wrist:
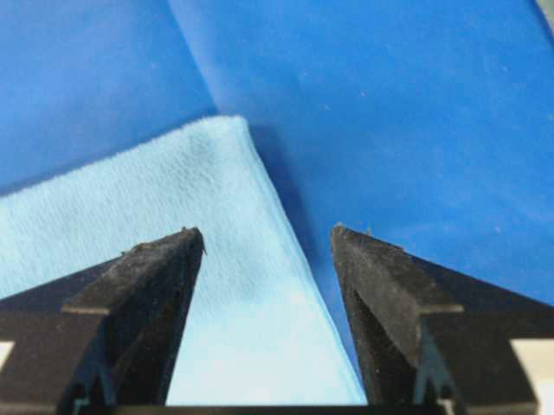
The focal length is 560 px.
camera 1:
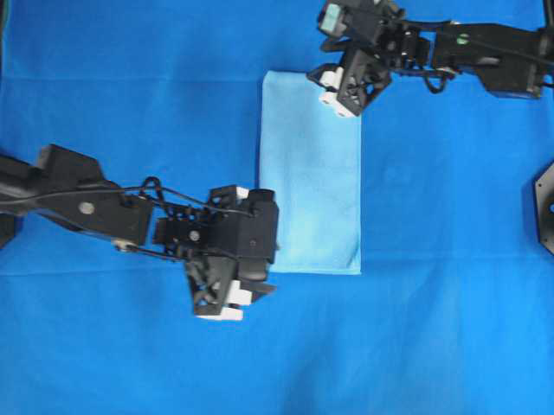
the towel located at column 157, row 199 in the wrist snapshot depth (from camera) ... 22.5 centimeters
